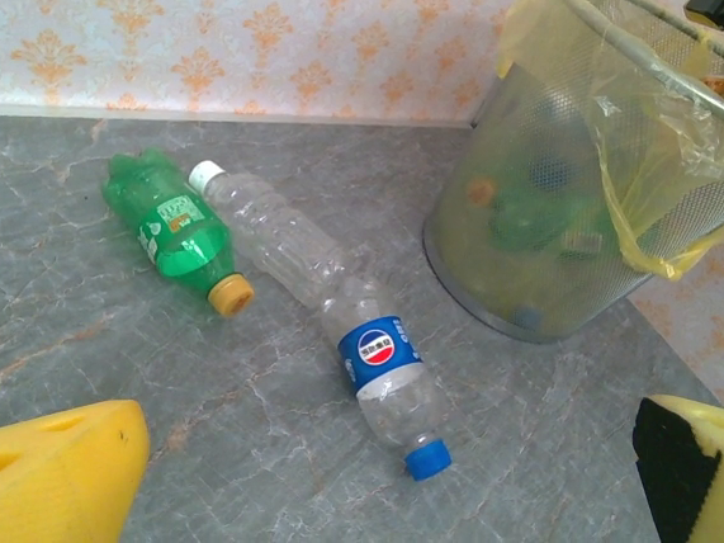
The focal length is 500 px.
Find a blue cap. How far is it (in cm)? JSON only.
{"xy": [427, 457], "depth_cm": 34.2}
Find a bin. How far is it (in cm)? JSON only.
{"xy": [526, 240], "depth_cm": 43.8}
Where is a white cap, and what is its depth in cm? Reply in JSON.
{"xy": [204, 175], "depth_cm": 44.1}
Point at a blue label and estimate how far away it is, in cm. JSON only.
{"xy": [384, 367], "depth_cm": 36.0}
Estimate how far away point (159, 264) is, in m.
0.376
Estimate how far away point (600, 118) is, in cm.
34.7
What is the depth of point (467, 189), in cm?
49.0
